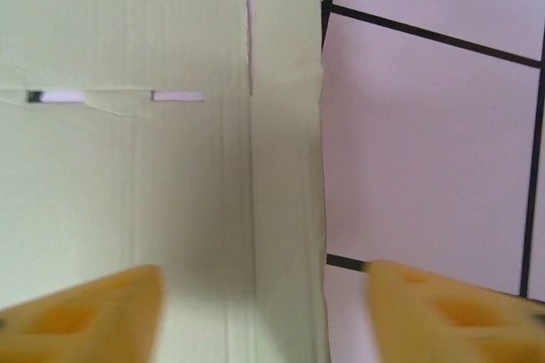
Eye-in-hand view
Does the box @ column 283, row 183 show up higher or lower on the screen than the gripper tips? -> higher
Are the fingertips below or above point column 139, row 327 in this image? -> above
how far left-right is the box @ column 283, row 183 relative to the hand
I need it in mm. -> 8 millimeters right
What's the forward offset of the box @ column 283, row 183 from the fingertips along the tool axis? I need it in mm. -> about 48 millimeters
